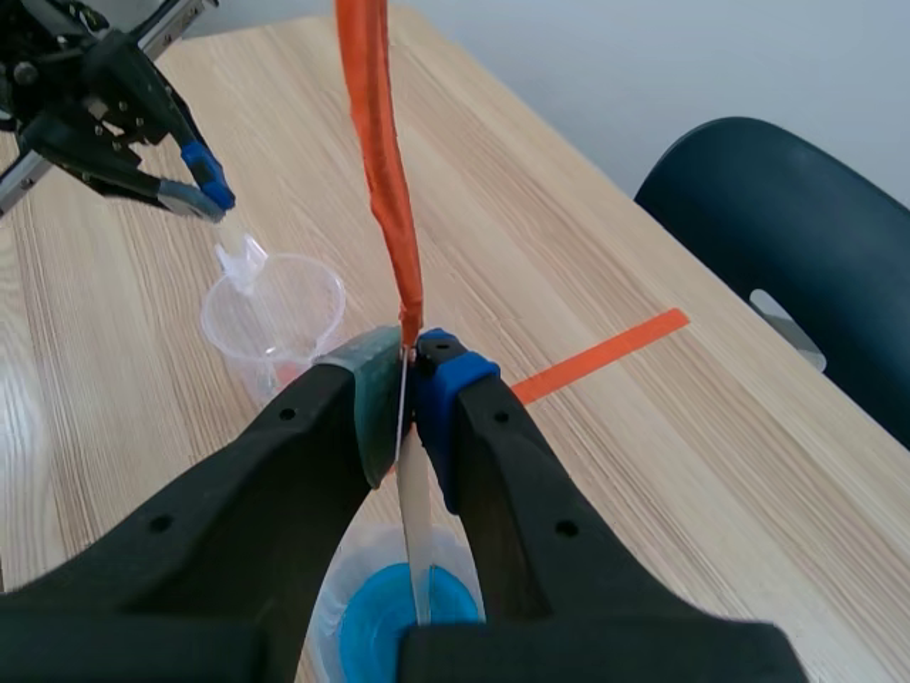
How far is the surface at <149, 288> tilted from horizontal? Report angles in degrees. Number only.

0

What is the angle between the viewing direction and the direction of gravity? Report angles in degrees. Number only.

36

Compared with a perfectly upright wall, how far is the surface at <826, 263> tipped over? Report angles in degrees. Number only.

23

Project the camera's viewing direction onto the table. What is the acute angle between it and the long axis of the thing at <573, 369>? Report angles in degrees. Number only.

58

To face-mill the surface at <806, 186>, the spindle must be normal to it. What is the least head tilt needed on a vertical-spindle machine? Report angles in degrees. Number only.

46

